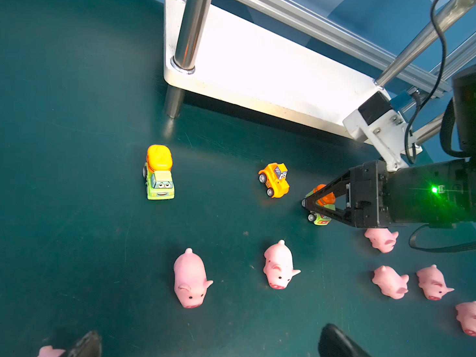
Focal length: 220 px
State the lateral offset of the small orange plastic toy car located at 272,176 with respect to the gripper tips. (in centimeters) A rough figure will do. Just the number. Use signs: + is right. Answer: +9
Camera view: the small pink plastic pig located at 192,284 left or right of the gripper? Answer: left
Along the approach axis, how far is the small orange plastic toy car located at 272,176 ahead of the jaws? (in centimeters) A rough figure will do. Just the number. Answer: 23
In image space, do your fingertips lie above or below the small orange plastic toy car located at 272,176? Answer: below
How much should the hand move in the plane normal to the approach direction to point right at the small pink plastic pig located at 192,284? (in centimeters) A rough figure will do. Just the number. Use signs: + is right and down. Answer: (-1, +5)
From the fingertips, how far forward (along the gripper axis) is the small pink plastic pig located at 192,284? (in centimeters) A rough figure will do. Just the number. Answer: 9
